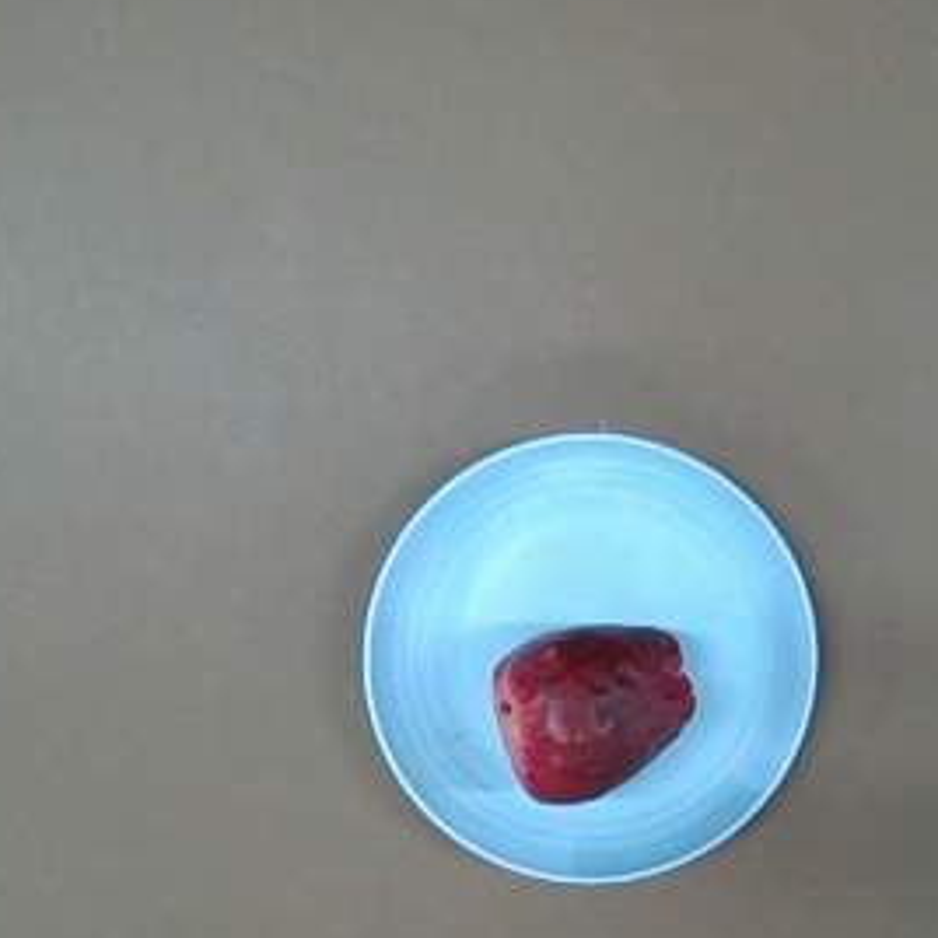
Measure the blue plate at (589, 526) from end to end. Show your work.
Real span ≈ 20.0 cm
Edge pixels: (365, 659), (817, 659)
Span in pixels = 817 - 365 = 452 px
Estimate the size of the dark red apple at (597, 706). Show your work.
Real span ≈ 8.3 cm
Edge pixels: (506, 737), (688, 676)
Span in pixels = sqrt((688 - 506)^2 + (737 - 676)^2) = 192 px
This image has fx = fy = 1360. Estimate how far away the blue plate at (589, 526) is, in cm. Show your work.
Distance = focal length * real span / span in pixels = 1360 * 20.0 / 452 = 60.2 cm
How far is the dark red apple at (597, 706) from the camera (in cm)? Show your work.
Distance = focal length * real span / span in pixels = 1360 * 8.3 / 192 = 58.8 cm
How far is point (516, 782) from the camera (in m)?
0.618
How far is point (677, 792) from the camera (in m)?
0.617
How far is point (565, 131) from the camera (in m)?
0.605
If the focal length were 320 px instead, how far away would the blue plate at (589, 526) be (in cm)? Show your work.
Distance = focal length * real span / span in pixels = 320 * 20.0 / 452 = 14.2 cm
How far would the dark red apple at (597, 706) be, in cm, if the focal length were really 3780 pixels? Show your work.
Distance = focal length * real span / span in pixels = 3780 * 8.3 / 192 = 163.4 cm
